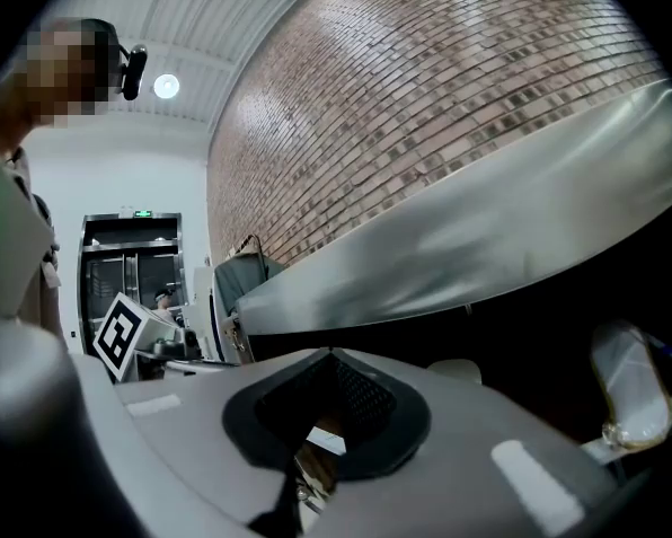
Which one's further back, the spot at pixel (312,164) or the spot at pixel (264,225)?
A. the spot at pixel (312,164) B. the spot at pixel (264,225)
B.
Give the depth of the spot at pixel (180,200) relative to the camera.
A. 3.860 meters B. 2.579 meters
B.
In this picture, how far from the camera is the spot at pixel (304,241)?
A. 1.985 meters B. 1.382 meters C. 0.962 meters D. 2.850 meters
C.
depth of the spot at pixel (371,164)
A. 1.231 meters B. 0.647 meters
B.
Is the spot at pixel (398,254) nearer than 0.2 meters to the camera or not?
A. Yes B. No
A.
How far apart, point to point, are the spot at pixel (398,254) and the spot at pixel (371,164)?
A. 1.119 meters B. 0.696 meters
B.
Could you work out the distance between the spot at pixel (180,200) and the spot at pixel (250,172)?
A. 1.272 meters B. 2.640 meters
B.
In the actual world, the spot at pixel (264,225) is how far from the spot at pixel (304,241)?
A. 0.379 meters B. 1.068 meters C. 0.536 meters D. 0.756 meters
C.
